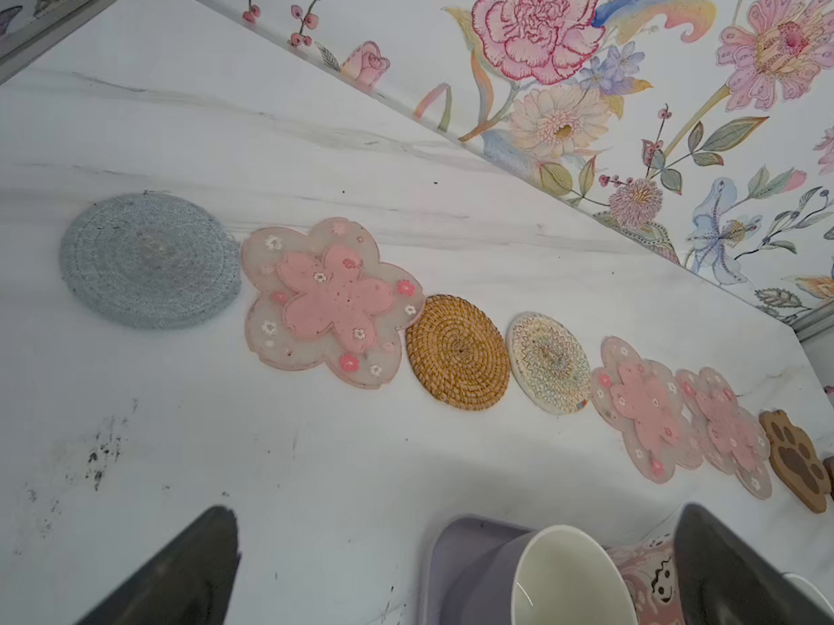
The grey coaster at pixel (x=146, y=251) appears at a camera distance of 31.5 cm.
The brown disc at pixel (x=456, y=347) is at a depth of 40.9 cm.
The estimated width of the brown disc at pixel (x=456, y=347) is 10.0 cm.
